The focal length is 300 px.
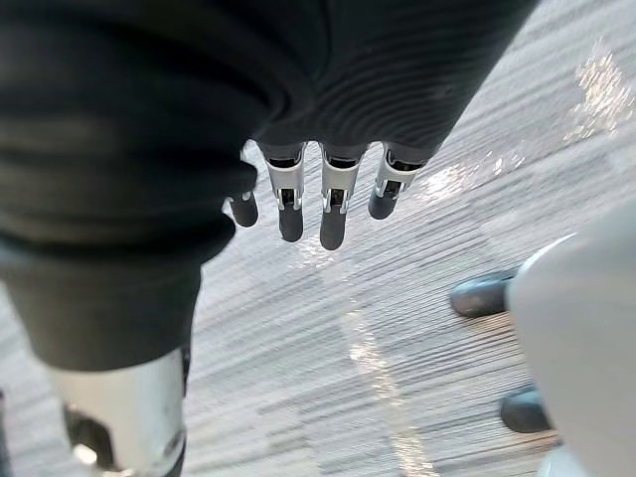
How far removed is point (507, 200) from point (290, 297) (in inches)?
16.82

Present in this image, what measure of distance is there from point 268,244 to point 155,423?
59.2cm

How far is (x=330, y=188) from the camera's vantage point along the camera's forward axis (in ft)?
0.452

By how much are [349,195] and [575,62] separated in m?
0.583

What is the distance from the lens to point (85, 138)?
3.9cm

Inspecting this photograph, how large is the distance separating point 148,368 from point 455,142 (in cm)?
58.4

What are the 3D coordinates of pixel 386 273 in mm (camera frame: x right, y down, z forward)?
(142, 42, 558)

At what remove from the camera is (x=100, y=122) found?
38mm

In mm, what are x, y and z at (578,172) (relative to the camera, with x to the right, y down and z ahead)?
(415, -121, 460)

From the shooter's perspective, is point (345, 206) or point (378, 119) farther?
point (345, 206)

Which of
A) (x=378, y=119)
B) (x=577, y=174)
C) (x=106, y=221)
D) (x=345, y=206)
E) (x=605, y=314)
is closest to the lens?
(x=106, y=221)

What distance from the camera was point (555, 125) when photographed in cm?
47.4

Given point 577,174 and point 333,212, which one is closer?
point 333,212

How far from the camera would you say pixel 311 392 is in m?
0.606

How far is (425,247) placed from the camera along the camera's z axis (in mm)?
535

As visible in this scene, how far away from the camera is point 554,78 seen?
477 millimetres

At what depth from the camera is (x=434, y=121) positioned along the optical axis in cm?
7.5

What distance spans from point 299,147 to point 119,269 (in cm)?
7.3

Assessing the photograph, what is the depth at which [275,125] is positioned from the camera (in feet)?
0.228

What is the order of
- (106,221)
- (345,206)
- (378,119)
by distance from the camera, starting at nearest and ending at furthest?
(106,221) < (378,119) < (345,206)

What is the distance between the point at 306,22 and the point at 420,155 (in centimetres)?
6.7

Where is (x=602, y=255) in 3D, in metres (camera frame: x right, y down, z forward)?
(0.185, 0.003, 0.188)

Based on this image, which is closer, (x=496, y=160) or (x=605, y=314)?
(x=605, y=314)
